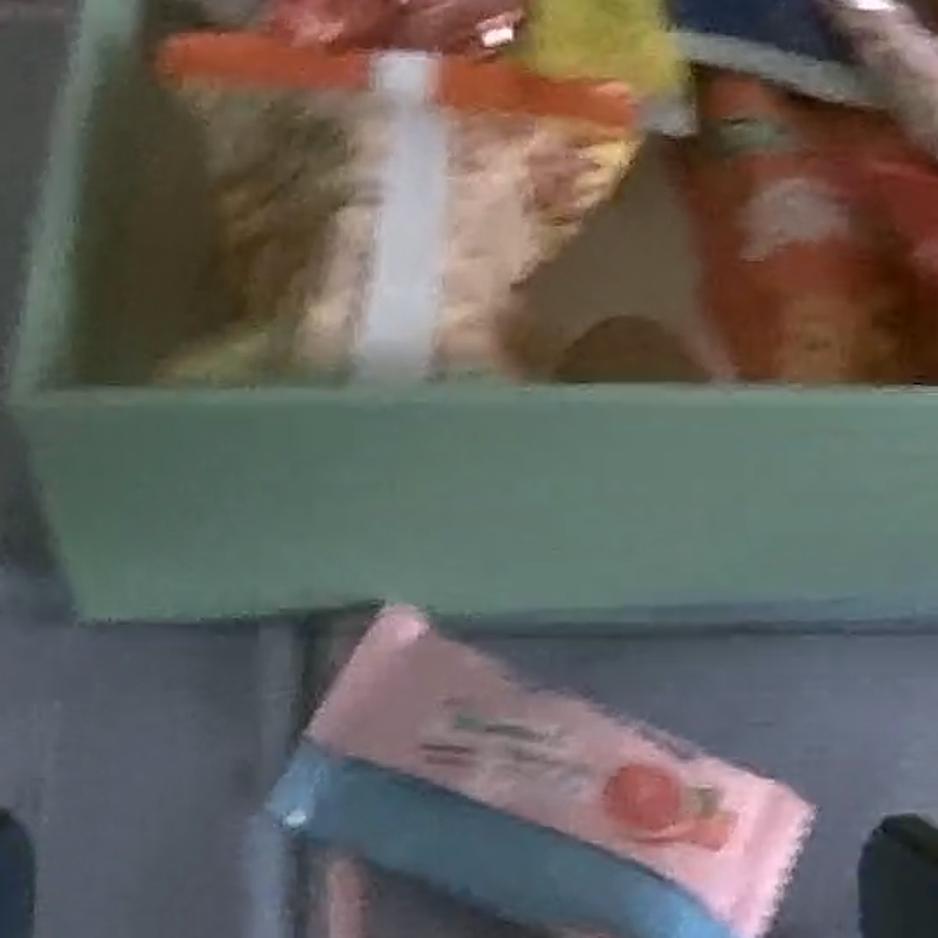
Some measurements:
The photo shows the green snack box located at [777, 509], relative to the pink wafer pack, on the right.
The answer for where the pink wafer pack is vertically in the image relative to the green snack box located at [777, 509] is down.
